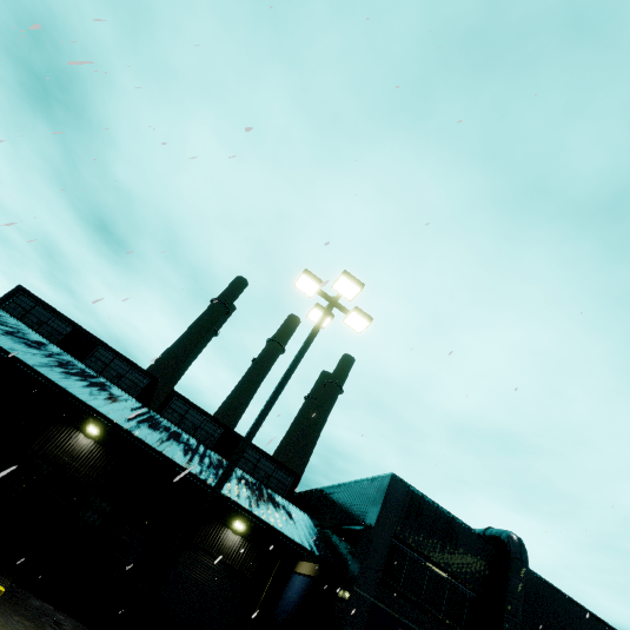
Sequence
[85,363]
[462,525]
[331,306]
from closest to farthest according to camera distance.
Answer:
[331,306] < [462,525] < [85,363]

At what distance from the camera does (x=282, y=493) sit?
25474 millimetres

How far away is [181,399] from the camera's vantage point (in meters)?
25.5

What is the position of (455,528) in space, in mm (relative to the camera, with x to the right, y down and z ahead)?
(6799, 10414, 18038)

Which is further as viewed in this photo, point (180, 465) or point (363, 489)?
point (363, 489)

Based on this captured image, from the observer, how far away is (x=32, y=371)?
14885mm

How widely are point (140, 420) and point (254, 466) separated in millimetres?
10202

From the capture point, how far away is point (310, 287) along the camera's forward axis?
35.6 feet

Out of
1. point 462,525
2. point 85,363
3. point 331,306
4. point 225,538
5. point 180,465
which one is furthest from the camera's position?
point 85,363

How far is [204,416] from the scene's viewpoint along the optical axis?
2563 centimetres

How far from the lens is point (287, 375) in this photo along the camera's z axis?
9.18 meters

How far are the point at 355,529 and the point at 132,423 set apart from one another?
11.6 m

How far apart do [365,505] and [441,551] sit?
12.7ft

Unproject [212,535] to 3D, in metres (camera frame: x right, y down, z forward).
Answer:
(-5.57, 11.98, 20.00)

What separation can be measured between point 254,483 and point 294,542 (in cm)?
609

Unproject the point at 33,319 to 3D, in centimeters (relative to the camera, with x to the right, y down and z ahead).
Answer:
(-1817, 37, 2420)

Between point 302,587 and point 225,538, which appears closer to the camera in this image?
point 302,587

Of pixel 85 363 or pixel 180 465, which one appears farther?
pixel 85 363

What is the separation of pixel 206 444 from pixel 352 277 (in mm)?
19653

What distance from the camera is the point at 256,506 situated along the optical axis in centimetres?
1700

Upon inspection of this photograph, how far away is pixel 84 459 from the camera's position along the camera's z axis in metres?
19.2

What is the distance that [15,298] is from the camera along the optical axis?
2436cm

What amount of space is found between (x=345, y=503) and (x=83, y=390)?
14403mm
